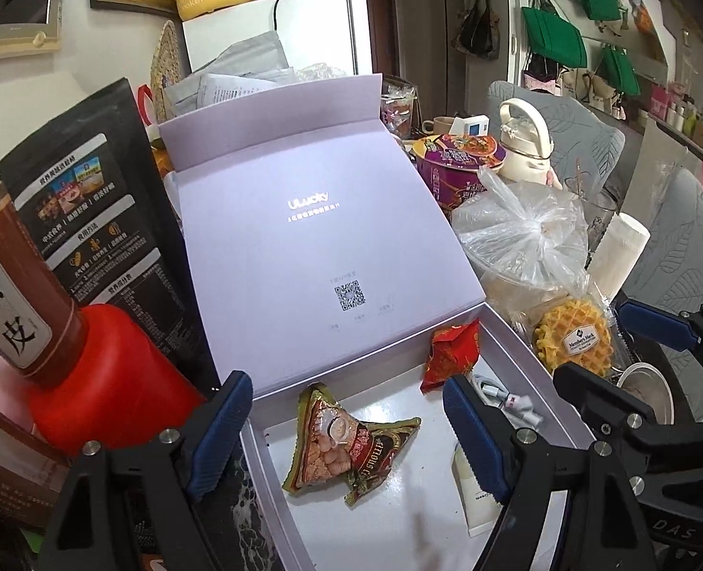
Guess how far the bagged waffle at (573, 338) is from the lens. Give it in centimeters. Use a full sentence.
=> The bagged waffle at (573, 338) appears at a camera distance of 21.0 centimetres.
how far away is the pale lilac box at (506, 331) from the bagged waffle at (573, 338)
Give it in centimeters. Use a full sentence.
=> Measured point to point, the bagged waffle at (573, 338) and the pale lilac box at (506, 331) are 7.5 centimetres apart.
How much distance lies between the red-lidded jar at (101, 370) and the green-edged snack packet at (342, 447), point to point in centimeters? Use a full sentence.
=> The red-lidded jar at (101, 370) and the green-edged snack packet at (342, 447) are 14.9 centimetres apart.
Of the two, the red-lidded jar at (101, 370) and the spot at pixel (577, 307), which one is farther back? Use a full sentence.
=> From the camera's viewpoint, the farther of the red-lidded jar at (101, 370) and the spot at pixel (577, 307) is the spot at pixel (577, 307).
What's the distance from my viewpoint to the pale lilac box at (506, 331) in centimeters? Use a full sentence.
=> The camera is separated from the pale lilac box at (506, 331) by 22.0 centimetres.
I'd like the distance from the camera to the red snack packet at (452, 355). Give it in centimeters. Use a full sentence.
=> The red snack packet at (452, 355) has a depth from the camera of 21.3 centimetres.
